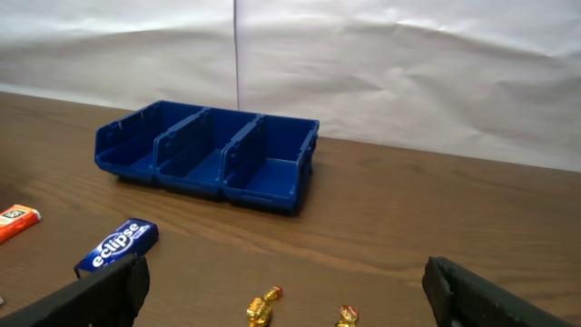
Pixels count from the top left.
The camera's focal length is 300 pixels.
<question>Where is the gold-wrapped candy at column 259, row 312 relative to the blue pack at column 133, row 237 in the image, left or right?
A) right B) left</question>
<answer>A</answer>
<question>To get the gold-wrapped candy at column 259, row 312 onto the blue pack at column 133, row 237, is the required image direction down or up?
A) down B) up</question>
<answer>B</answer>
